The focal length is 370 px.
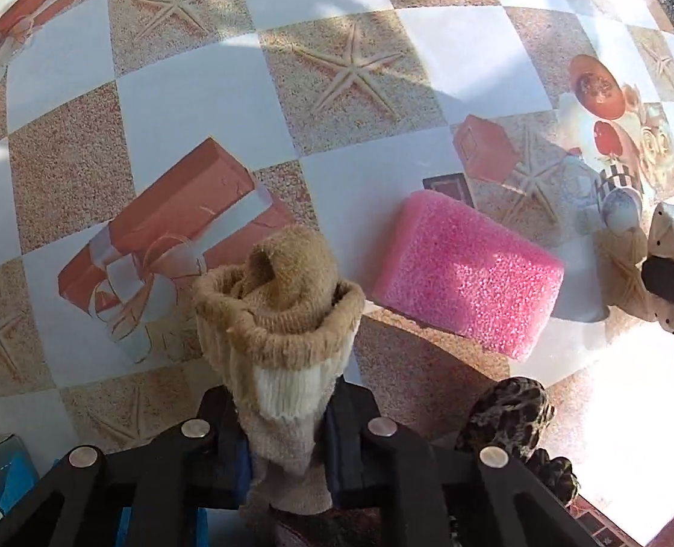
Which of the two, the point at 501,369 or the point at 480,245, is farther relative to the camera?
the point at 501,369

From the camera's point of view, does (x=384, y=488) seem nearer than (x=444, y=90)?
Yes

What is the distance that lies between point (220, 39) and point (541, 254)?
15.7cm

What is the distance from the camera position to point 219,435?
75 mm

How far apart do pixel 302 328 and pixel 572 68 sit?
0.20 metres

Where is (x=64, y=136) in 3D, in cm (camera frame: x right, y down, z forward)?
(-11.9, -6.1, 12.3)

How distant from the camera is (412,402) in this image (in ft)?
0.47

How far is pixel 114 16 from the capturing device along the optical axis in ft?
0.40

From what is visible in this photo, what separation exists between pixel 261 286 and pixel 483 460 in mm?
68

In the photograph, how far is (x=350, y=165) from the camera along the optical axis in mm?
138

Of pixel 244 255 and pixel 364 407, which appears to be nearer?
pixel 364 407

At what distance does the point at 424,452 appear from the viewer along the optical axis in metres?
0.07

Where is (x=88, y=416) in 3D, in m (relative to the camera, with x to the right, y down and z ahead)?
(-0.107, 0.065, 0.128)

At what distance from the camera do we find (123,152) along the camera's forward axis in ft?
0.42

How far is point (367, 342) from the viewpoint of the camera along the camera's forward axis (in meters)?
0.14

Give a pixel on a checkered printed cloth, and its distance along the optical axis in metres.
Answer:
(187, 94), 0.129 metres

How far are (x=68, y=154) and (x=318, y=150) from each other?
109 mm

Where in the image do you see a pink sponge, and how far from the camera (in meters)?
(466,268), 0.123 meters

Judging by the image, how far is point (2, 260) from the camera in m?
0.12
